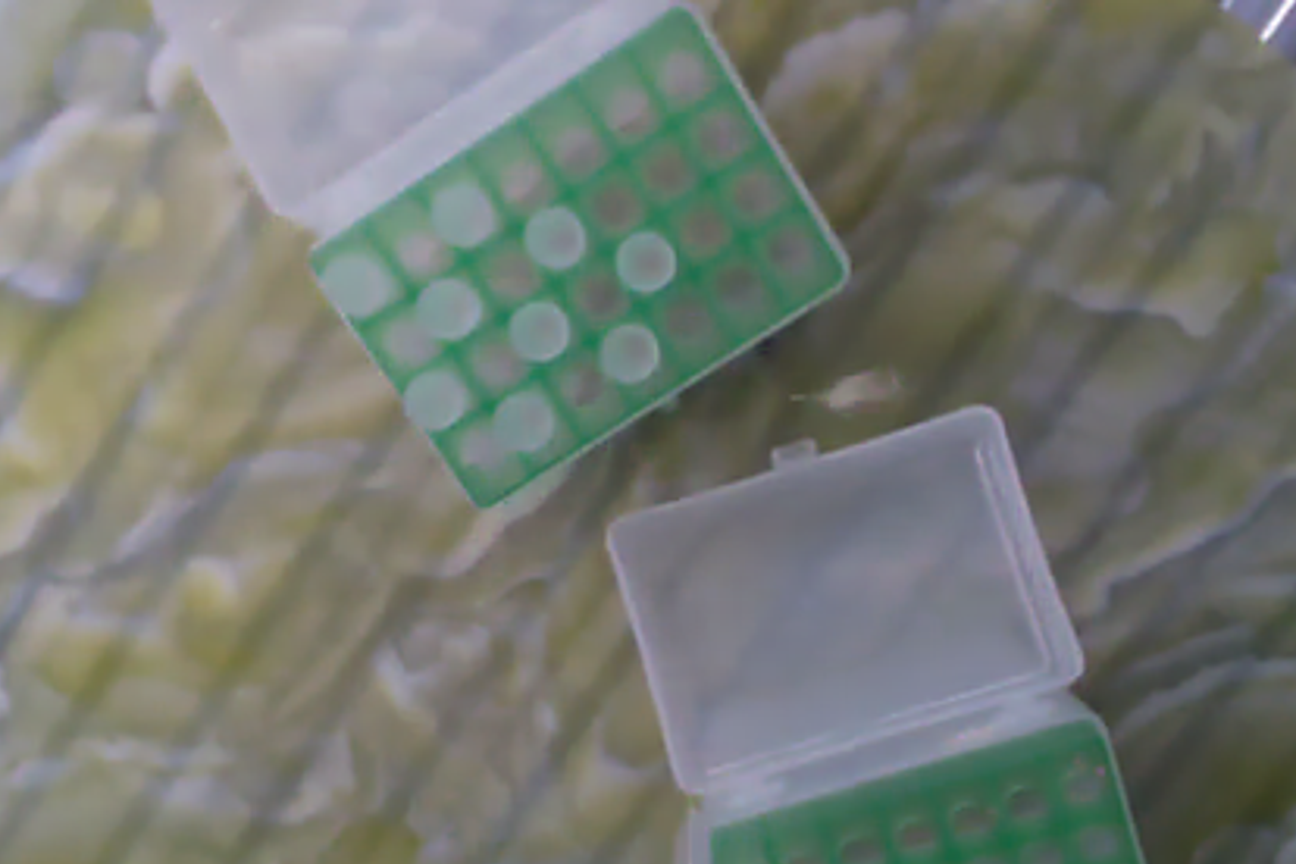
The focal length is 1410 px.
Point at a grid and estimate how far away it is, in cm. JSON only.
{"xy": [602, 252], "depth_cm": 37.2}
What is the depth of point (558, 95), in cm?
36.6
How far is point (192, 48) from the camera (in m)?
0.490
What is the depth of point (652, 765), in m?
0.547
